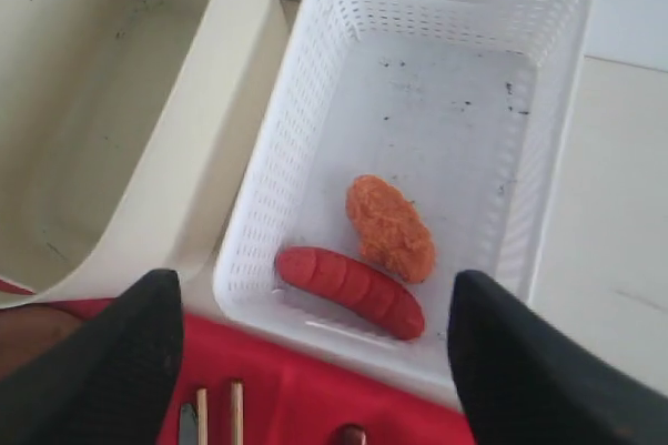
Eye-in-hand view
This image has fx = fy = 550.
Question: How much farther forward along the gripper's pointing direction is the white lattice basket located at (431,64) than the fingertips?
Answer: 26.0 cm.

Question: distance left right from fingers to the white lattice basket located at (431,64)?
Answer: 7.9 cm to the right.

Question: Seen from my wrist camera, is the white lattice basket located at (431,64) above or below my line, and how far?
Answer: 0.4 cm up.

